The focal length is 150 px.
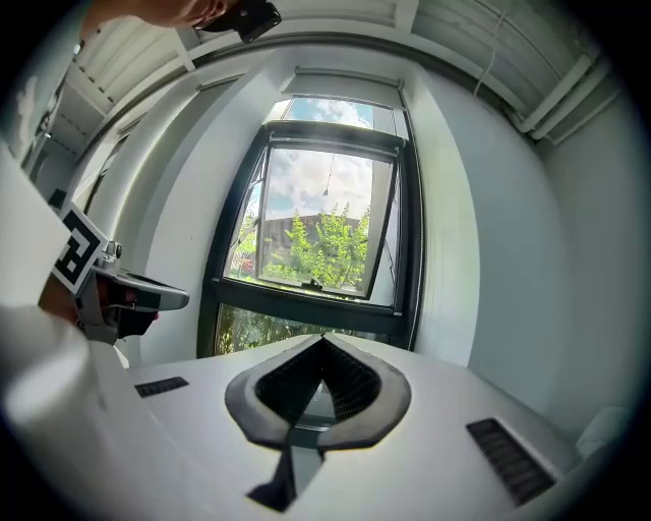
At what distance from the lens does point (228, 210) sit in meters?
0.536

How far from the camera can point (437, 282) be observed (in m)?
0.410

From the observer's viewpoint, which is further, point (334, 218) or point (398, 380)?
point (334, 218)

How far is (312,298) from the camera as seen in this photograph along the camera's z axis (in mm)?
506

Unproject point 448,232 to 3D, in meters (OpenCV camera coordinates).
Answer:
(0.372, -0.075, 0.388)

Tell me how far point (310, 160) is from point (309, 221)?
334 mm

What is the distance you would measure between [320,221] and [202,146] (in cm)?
60.6

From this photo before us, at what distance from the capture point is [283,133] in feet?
2.135

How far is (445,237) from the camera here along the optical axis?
402mm

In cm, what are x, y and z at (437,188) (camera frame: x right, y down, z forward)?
(39.9, -24.0, 44.4)

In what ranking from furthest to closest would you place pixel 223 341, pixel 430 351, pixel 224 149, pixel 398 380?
pixel 223 341 → pixel 224 149 → pixel 430 351 → pixel 398 380

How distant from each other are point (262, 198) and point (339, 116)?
75.8 cm

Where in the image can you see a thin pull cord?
(328, 181)

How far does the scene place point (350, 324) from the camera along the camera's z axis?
1.651 feet

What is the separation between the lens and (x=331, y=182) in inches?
30.37

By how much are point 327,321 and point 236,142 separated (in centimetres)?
75.8

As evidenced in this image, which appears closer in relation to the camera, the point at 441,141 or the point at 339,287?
the point at 441,141

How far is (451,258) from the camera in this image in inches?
14.38
